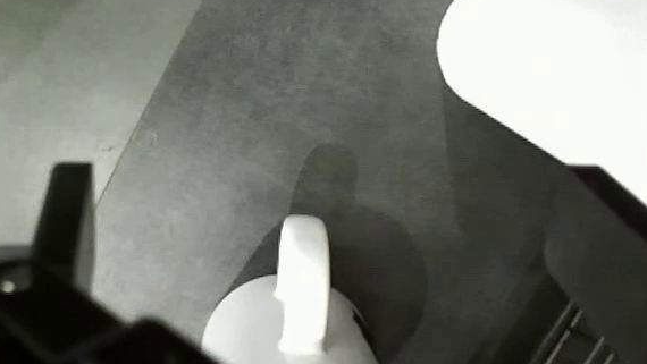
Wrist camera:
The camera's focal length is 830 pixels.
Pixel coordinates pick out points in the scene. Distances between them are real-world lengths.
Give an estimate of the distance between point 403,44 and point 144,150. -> 0.137 m.
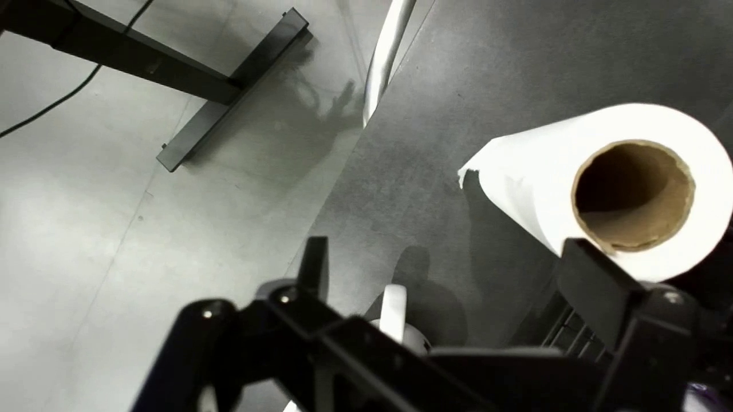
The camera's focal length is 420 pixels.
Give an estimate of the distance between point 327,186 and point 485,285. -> 0.953 m.
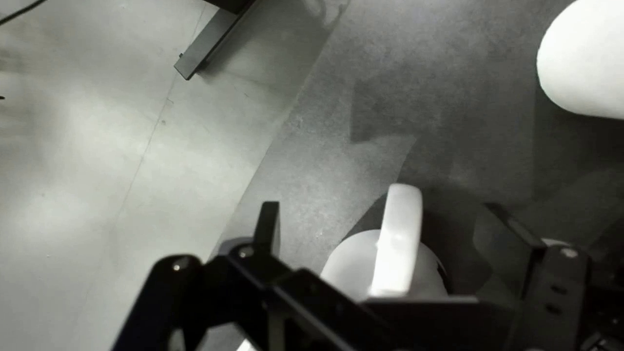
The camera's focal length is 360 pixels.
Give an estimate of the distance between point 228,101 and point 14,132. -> 0.951 m.
